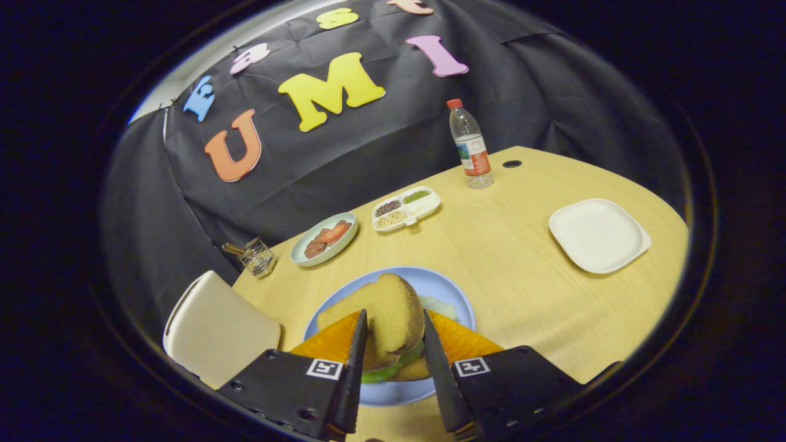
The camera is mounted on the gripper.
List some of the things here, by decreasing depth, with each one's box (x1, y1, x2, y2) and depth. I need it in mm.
light green bowl: [290, 212, 358, 266]; 447 mm
metal wire basket: [238, 238, 278, 279]; 445 mm
white divided tray: [372, 186, 441, 232]; 427 mm
clear plastic bottle: [447, 99, 493, 188]; 348 mm

